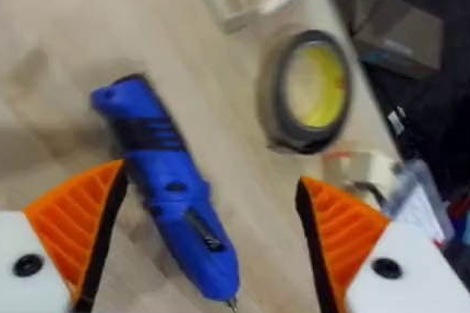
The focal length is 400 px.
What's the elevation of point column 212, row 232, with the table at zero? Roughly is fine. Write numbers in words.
four centimetres
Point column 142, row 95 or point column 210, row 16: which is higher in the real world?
point column 142, row 95
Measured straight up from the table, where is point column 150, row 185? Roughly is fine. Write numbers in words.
three centimetres
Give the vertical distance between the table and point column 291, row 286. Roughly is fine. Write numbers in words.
zero centimetres
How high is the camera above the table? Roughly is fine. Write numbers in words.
thirty centimetres
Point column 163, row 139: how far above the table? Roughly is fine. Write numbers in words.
four centimetres
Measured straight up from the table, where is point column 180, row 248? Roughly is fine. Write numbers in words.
three centimetres
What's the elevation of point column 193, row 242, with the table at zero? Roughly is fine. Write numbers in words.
four centimetres
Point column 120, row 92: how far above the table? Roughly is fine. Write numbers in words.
three centimetres
